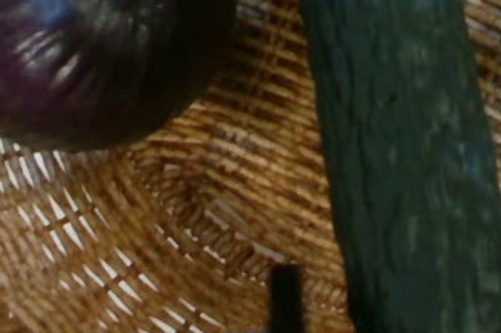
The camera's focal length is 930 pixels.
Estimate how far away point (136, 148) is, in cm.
26.3
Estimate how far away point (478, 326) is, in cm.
17.5
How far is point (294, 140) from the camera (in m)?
0.255
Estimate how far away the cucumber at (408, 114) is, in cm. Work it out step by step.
Actual size ≈ 3.4 cm
Edges: (321, 130), (482, 101)
Size in pixels = √((482 - 321)² + (130 - 101)²) = 164 px
Distance = focal length · actual size / size in pixels = 930 · 3.4 / 164 = 19.3 cm
